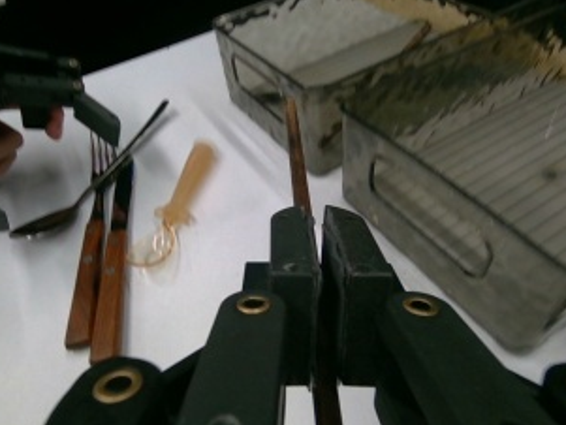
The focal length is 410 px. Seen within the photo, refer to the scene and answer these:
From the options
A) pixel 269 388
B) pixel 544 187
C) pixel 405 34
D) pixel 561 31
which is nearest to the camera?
pixel 269 388

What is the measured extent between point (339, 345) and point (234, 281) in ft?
0.614

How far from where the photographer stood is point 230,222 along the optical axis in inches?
11.50

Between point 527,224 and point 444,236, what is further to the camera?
point 527,224

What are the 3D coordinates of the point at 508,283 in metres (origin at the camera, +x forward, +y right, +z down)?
(0.189, 0.103, 0.032)

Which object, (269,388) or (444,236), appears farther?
(444,236)

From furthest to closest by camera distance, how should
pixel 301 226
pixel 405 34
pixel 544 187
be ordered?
pixel 405 34
pixel 544 187
pixel 301 226

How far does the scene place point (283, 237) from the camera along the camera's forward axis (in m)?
0.086

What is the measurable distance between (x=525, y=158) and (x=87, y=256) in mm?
318

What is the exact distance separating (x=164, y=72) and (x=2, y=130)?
0.200 meters

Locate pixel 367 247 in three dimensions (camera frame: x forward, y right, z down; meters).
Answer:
(0.081, 0.017, 0.007)

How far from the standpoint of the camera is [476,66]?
29.8 centimetres

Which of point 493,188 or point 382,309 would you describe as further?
point 493,188

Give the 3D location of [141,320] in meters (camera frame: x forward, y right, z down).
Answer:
(0.246, -0.086, 0.066)

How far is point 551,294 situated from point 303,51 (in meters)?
0.328

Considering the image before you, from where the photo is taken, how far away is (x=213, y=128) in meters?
0.373

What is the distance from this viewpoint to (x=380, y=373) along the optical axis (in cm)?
7.2

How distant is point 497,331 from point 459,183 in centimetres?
11.7

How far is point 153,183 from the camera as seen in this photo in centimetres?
33.1

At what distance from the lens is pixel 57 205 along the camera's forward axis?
1.064 ft

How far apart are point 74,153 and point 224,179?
0.509 ft

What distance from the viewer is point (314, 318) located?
0.074 m

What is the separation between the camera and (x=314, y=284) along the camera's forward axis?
73 millimetres
